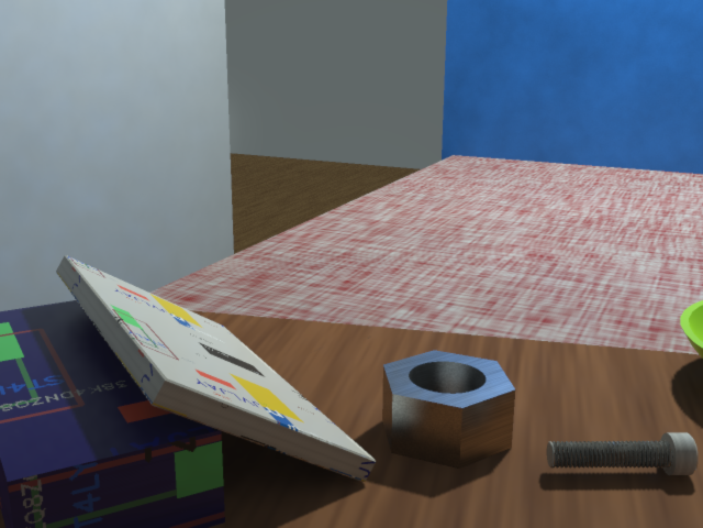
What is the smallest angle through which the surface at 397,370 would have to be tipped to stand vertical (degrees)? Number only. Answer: 90
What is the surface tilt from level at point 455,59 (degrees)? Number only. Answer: 90
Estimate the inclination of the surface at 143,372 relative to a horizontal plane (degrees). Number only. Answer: 57
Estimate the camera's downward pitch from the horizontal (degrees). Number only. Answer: 17
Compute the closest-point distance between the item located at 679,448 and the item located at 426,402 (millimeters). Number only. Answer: 14
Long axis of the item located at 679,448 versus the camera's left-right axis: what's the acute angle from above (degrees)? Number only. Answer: 1
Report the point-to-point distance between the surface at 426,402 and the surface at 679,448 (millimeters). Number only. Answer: 75
